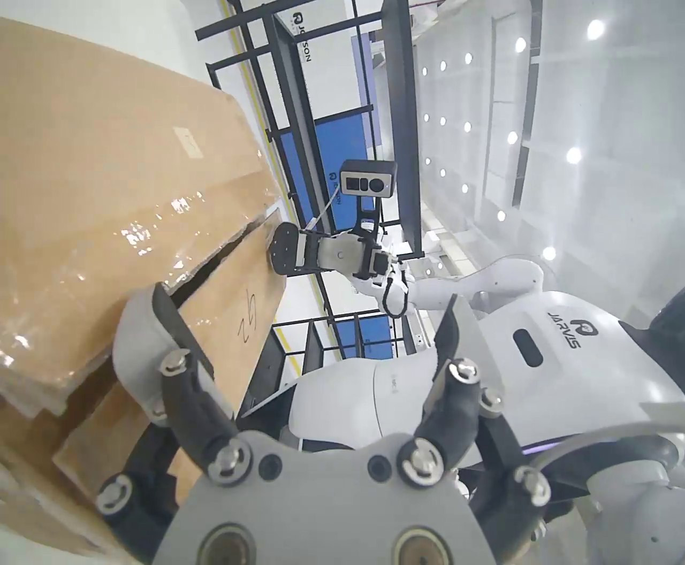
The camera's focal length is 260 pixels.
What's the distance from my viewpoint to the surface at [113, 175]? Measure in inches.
about 4.3 inches

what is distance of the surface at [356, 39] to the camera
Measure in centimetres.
about 221.6 centimetres

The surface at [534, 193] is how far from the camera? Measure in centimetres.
about 393.3 centimetres

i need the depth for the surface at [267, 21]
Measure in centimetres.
about 61.3 centimetres

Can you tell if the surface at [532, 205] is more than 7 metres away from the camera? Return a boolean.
false

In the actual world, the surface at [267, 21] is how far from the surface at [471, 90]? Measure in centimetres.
about 522.9 centimetres

